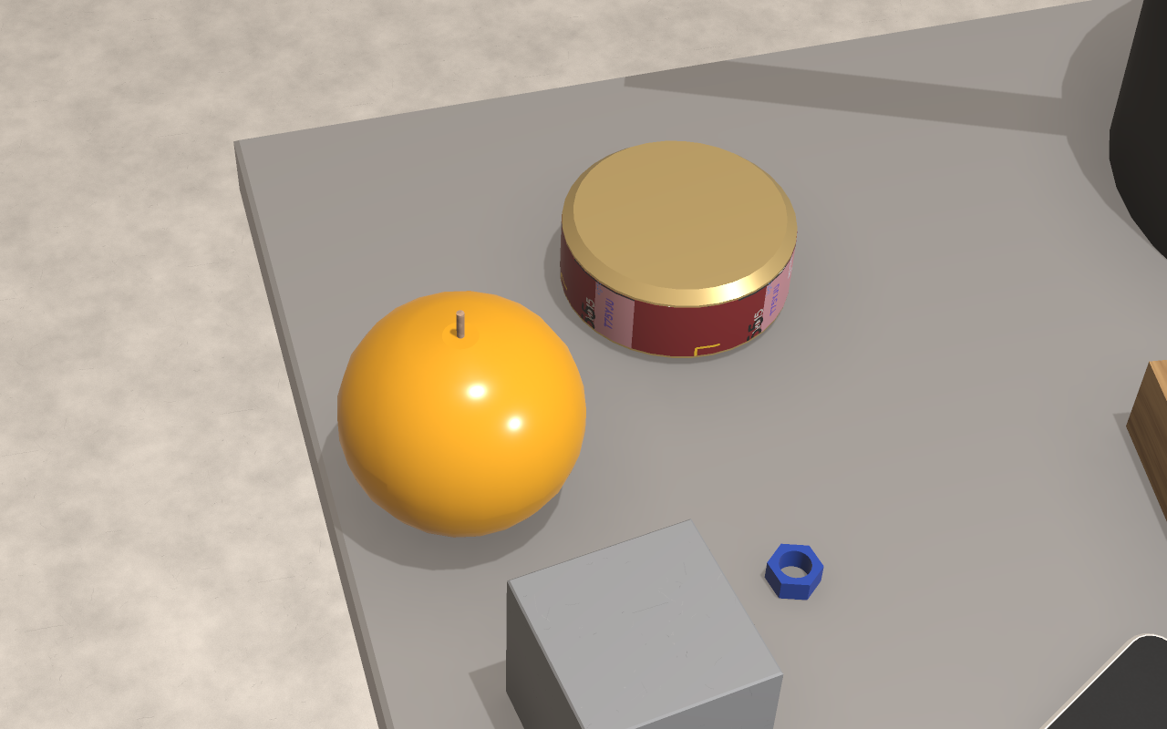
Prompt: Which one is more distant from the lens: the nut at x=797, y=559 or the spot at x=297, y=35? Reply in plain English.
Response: the spot at x=297, y=35

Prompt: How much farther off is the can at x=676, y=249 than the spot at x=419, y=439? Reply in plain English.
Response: 9.5 centimeters farther.

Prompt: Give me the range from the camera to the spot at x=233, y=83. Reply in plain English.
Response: 224.3 centimeters.

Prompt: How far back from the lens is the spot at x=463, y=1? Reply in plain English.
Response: Somewhere near 235.3 centimeters.

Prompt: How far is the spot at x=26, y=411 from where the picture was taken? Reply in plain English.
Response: Approximately 191.9 centimeters.

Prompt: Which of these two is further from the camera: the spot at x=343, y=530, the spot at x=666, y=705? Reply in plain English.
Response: Looks like the spot at x=343, y=530.

